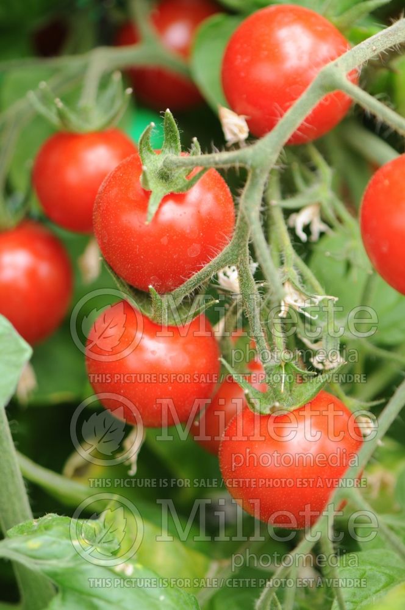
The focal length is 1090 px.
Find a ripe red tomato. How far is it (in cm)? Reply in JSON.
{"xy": [289, 460], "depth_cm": 21.0}
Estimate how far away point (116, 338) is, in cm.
22.1
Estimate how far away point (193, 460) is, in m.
0.30
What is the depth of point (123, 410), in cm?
22.5
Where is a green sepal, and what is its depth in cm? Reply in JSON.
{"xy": [160, 168], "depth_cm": 20.2}
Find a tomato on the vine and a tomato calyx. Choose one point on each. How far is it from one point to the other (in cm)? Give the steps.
Tomato on the vine: pixel (166, 231), depth ≈ 20.7 cm
Tomato calyx: pixel (281, 387), depth ≈ 20.9 cm
Gap in the image plane ≈ 3.7 cm
Depth gap = 20.9 − 20.7 = 0.2 cm
Distance = √(gap in the image plane² + depth gap²) = √(3.7² + 0.2²) = 3.7 cm
